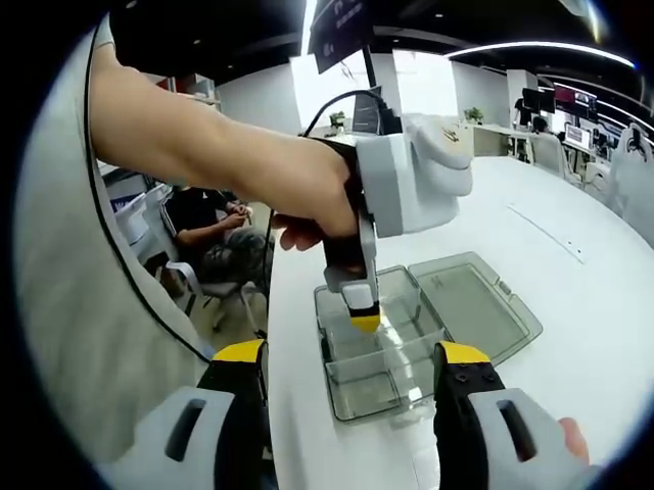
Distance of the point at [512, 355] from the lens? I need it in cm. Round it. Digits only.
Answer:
16
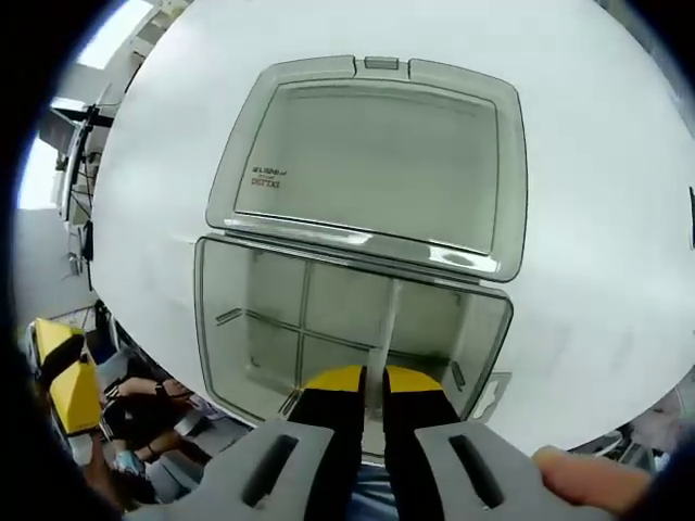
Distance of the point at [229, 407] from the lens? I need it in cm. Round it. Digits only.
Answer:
12
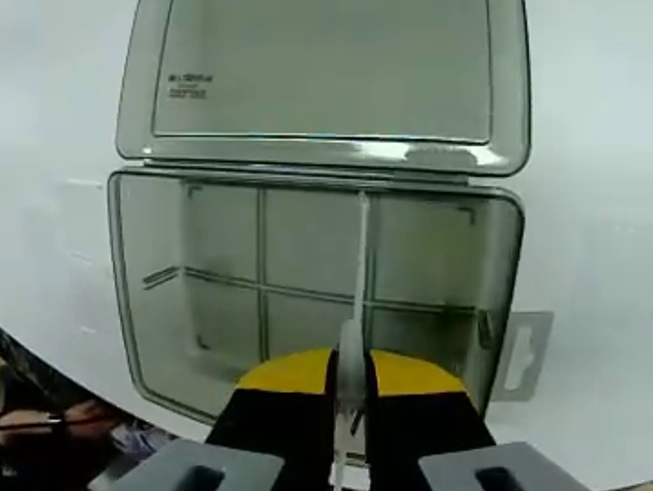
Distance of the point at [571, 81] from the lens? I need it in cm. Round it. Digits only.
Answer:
13
